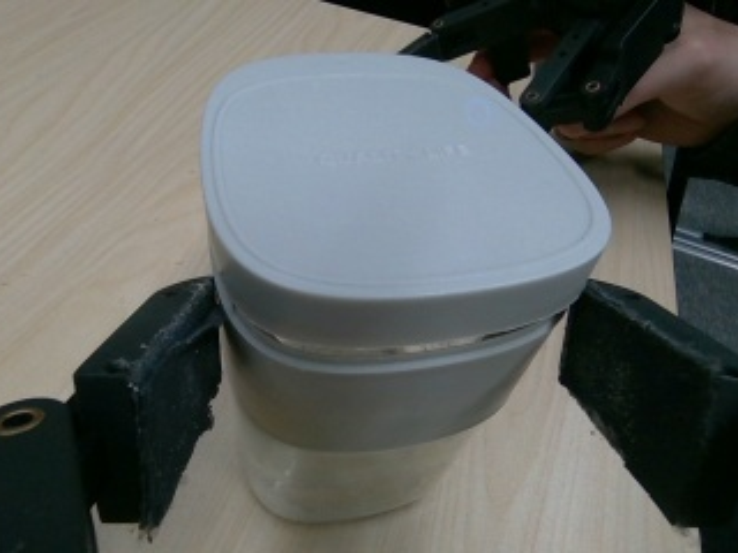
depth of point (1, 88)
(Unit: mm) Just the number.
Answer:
294
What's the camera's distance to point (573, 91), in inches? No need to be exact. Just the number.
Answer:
8
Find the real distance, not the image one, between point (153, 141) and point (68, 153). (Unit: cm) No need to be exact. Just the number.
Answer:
4
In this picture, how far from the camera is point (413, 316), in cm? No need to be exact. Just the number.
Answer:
7
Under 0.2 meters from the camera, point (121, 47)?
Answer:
no
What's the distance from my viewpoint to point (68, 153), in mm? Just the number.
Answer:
263
